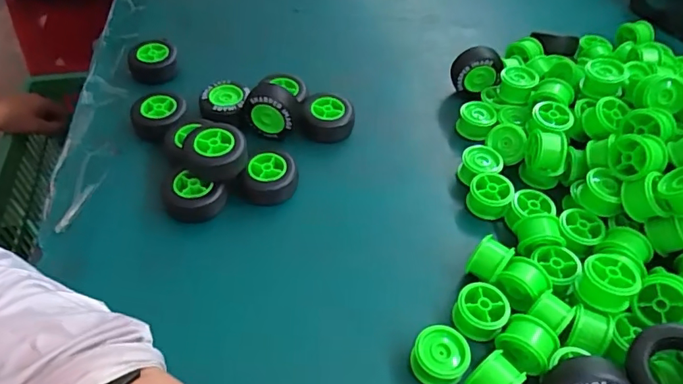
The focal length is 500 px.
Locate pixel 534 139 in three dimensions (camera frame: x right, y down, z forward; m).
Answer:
(0.156, -0.042, 0.408)

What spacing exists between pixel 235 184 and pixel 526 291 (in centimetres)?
22.8

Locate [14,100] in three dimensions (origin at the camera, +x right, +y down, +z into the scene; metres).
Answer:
(-0.564, -0.158, 0.853)

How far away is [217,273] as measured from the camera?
378 mm

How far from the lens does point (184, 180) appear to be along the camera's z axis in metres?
0.39

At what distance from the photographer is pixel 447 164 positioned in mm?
462

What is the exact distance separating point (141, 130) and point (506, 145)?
1.057 feet

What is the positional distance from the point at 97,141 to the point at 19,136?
0.55 metres

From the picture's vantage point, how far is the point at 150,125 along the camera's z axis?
1.431 feet

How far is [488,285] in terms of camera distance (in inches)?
13.43

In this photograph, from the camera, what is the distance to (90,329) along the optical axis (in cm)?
25.6

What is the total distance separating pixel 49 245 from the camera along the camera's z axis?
1.223 feet

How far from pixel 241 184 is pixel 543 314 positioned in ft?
0.77

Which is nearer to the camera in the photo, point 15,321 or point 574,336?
point 15,321

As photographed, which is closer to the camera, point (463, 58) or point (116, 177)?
point (116, 177)

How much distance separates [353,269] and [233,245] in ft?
0.31

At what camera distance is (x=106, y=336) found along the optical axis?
250 millimetres

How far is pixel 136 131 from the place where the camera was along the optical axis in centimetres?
44.5

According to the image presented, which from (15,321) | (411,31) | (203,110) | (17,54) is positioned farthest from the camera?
(17,54)

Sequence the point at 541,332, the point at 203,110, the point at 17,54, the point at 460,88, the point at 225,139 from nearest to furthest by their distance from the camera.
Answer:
the point at 541,332 → the point at 225,139 → the point at 203,110 → the point at 460,88 → the point at 17,54

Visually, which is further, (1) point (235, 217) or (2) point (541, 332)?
(1) point (235, 217)

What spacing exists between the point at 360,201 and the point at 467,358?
160 millimetres

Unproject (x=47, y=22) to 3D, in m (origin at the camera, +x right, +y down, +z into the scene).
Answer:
(-0.687, -0.396, 1.153)
